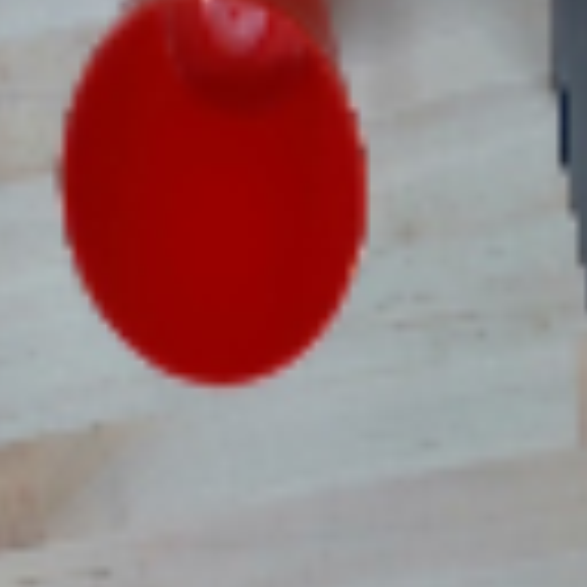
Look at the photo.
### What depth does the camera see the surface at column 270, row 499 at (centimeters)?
Its depth is about 41.0 centimeters.

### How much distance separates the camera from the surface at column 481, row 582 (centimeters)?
The depth is 42.1 centimeters.

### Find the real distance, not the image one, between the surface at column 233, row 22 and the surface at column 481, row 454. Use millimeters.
Around 148 millimeters.

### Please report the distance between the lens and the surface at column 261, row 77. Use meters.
Close to 0.339 meters.

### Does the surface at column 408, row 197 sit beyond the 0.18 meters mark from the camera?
yes

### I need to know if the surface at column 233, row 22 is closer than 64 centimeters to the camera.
yes

